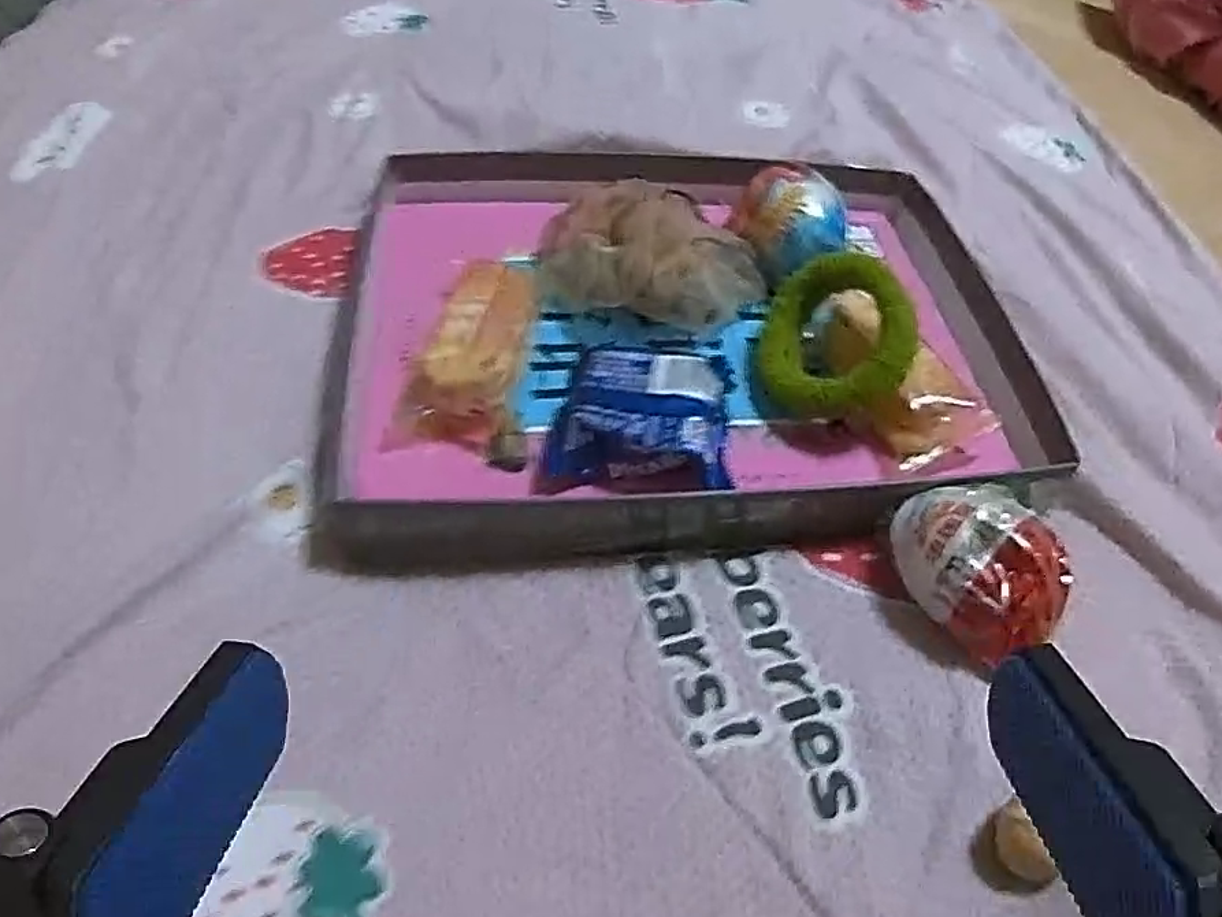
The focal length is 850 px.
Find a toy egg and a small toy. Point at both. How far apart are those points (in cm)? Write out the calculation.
Toy egg: at (791, 211), depth ≈ 40.4 cm
Small toy: at (981, 564), depth ≈ 27.7 cm
Gap across the image ≈ 15.8 cm
Depth gap = 40.4 - 27.7 = 12.7 cm
Total distance = sqrt(gap across the image^2 + depth gap^2) = sqrt(15.8^2 + 12.7^2) = 20.3 cm
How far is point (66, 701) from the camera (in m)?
0.229
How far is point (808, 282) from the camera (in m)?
0.381
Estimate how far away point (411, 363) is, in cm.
36.7
